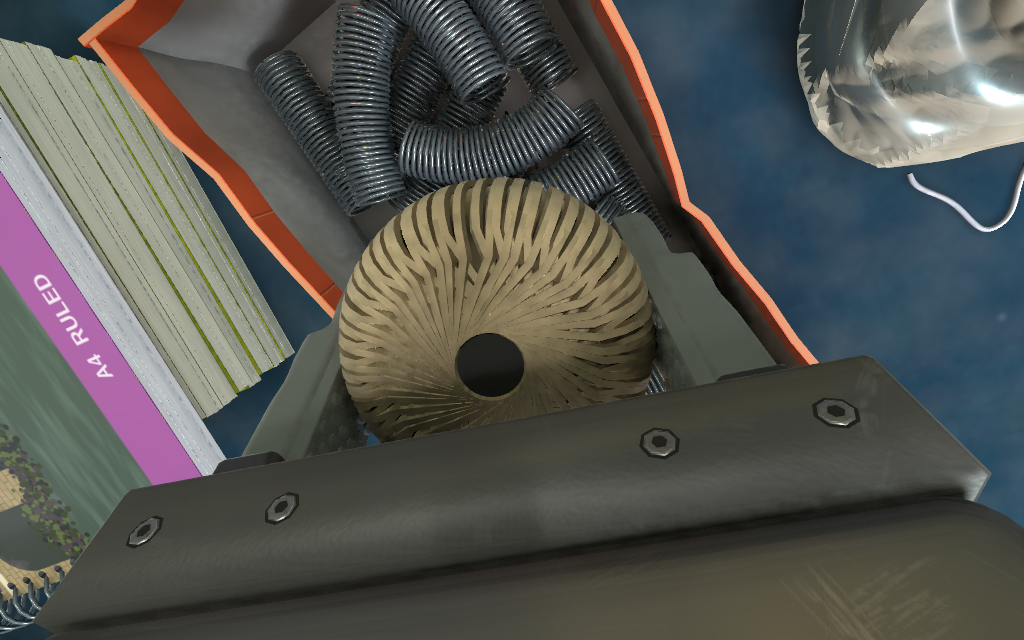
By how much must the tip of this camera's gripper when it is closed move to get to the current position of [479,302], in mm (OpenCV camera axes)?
(-3, 12, -58)

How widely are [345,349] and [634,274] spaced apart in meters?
0.063

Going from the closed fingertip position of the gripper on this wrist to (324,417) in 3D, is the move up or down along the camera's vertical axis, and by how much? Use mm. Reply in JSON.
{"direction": "down", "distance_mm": 36}

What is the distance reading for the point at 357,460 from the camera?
6.8cm

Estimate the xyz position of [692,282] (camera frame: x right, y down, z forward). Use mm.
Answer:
(40, -8, 105)

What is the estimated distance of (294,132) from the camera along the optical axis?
26.3 cm

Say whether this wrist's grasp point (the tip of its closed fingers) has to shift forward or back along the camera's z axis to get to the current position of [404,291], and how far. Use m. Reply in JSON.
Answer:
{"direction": "back", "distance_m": 0.057}

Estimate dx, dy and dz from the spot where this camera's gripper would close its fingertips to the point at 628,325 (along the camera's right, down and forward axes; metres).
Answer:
(0.027, 0.017, -0.057)

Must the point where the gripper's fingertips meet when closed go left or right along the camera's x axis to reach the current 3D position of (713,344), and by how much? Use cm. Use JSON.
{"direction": "right", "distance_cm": 4.1}

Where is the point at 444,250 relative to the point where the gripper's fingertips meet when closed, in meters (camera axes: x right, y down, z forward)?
(-0.009, 0.002, -0.060)

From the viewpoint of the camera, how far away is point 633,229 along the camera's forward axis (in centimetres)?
13.2

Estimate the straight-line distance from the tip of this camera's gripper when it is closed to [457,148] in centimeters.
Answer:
13.1

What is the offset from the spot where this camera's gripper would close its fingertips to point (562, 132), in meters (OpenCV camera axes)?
(0.028, -0.075, 0.077)

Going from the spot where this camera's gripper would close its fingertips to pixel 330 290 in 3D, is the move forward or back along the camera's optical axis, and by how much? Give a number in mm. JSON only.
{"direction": "forward", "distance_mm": 60}

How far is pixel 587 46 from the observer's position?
9.90 inches

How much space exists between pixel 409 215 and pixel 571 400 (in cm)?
5.1

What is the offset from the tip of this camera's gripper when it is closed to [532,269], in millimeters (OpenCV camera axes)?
(8, 6, -59)

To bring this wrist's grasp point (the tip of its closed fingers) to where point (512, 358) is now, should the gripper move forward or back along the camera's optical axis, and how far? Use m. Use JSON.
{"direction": "back", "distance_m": 0.054}

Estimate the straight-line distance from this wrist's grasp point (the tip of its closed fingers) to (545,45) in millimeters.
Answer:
148

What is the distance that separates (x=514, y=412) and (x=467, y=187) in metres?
0.050
